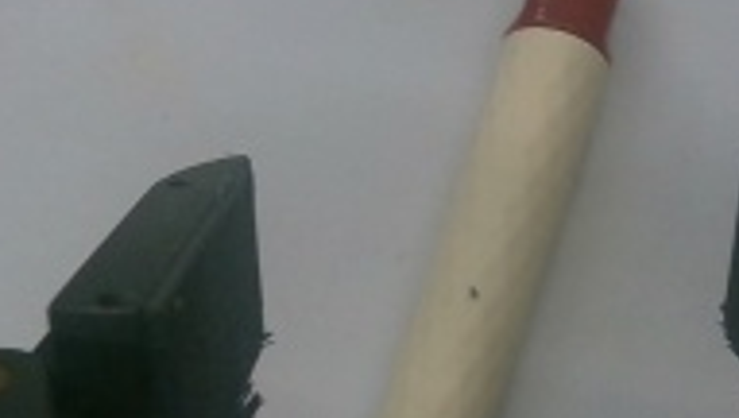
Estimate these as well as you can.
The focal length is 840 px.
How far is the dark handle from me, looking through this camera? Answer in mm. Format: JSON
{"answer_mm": null}
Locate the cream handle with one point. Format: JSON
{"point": [489, 284]}
